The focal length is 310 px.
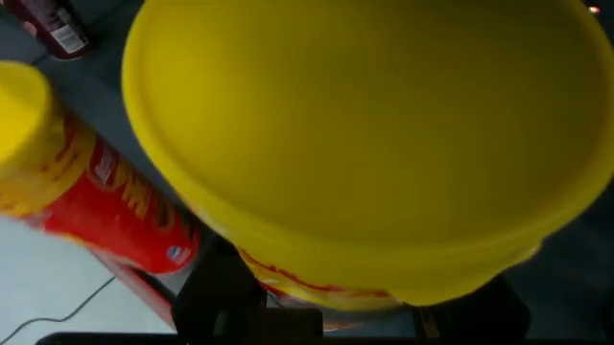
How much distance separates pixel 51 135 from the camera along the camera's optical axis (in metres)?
0.13

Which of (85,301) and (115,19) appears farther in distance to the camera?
(115,19)

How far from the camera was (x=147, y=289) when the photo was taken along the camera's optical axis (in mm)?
296

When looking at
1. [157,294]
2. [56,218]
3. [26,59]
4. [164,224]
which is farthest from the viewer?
[26,59]

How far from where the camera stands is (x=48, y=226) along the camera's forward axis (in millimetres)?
154

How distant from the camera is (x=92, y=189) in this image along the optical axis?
15.7 centimetres

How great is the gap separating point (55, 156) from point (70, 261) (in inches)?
10.68

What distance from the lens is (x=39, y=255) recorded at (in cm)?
34.2

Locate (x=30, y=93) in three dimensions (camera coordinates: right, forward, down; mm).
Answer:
(-111, 127, -32)

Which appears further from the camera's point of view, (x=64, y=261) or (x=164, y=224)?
(x=64, y=261)

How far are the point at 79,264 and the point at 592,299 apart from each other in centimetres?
50.3

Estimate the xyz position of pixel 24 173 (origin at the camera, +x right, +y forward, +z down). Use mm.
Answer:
(-110, 123, 1)

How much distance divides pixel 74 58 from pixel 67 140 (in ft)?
1.36

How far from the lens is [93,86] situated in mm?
432

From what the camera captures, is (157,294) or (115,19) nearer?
(157,294)

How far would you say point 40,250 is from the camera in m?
0.34

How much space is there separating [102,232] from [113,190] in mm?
28

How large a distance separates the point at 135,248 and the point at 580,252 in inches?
15.60

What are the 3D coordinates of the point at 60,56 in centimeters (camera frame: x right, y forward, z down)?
(-34.3, 44.2, -16.5)

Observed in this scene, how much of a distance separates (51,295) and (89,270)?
0.05 m

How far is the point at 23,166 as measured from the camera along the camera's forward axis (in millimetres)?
121

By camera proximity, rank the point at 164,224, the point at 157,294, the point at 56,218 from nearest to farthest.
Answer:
the point at 56,218 < the point at 164,224 < the point at 157,294

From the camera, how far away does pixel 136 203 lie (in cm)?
19.4
